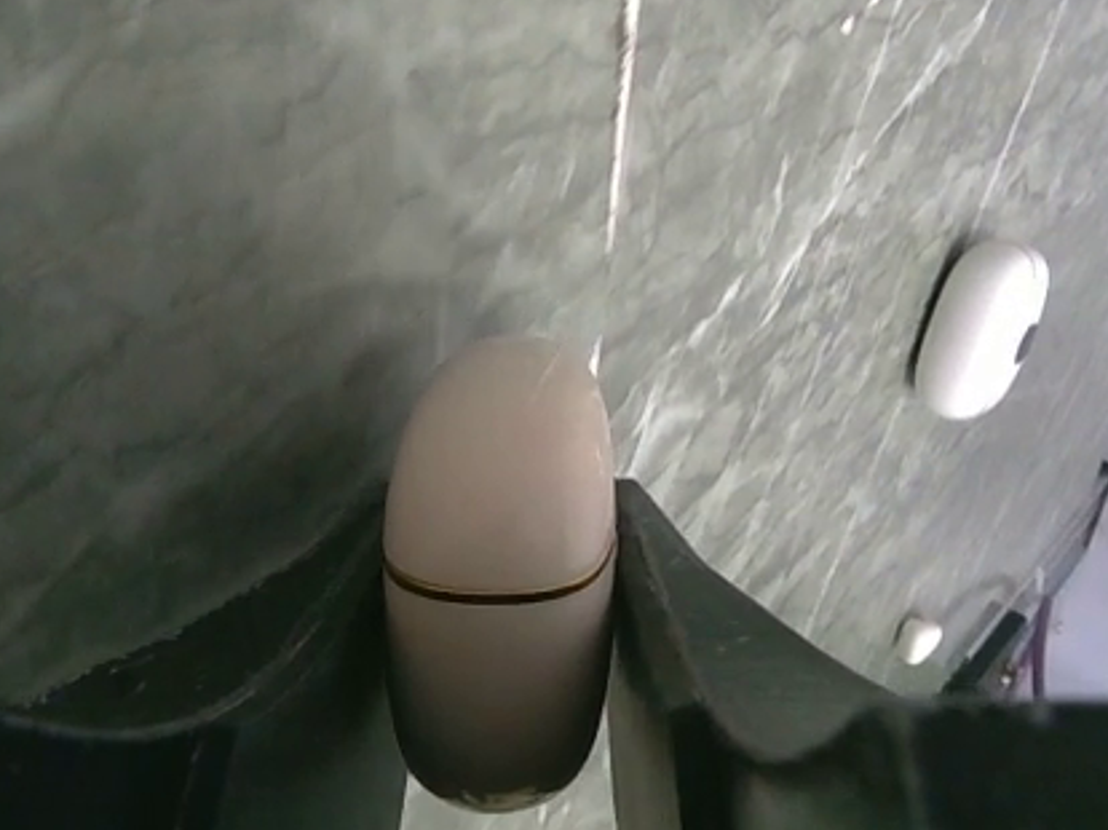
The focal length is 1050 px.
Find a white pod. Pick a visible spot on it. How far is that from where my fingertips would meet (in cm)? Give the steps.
Where the fingertips would meet: at (511, 495), depth ≈ 14.9 cm
White pod: at (499, 510), depth ≈ 9.2 cm
Forward = object depth - fingertip depth = 9.2 - 14.9 = -5.7 cm
Right of the fingertips ≈ 0.1 cm
Down from the fingertips ≈ -0.6 cm
Distance = √(forward² + right² + down²) = √((-5.7)² + 0.1² + (-0.6)²) = 5.7 cm
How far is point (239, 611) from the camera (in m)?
0.093
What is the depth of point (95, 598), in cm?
11.6
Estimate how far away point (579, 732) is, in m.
0.098
